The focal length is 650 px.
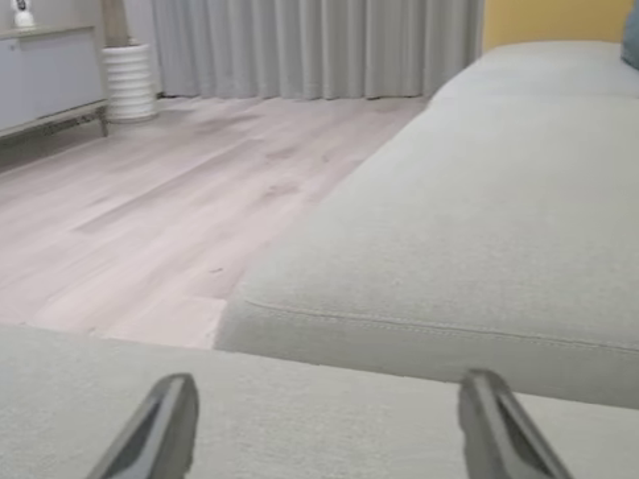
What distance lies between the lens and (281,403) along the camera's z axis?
1.313ft

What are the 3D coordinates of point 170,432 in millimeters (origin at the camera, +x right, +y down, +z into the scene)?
(-21, 28, 91)

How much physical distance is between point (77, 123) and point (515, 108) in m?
2.783

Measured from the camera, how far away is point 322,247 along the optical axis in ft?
2.310

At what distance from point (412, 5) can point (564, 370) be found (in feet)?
11.172

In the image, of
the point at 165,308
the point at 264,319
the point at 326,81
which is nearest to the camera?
the point at 264,319

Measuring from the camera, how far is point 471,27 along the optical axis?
11.808ft

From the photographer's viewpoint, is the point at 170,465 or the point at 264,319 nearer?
the point at 170,465

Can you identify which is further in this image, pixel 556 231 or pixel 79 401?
pixel 556 231

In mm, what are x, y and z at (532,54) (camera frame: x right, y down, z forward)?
(670, -573, 2149)

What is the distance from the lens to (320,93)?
3.979 metres

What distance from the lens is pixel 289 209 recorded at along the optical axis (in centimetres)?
201.2

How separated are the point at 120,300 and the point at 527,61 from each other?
4.516ft

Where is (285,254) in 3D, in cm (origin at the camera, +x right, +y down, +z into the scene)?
(-3.7, 1.7, 71.3)

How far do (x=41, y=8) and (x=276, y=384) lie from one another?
333.4cm

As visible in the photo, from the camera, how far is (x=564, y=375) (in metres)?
0.532

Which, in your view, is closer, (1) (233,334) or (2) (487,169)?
(1) (233,334)

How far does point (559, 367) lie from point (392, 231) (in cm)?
24.5

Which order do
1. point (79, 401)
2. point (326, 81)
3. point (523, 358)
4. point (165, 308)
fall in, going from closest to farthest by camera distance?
1. point (79, 401)
2. point (523, 358)
3. point (165, 308)
4. point (326, 81)

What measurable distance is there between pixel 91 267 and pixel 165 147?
1393 mm

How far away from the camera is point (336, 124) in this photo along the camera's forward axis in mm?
3217

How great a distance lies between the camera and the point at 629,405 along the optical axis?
1.688ft

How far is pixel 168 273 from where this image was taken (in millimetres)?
1593
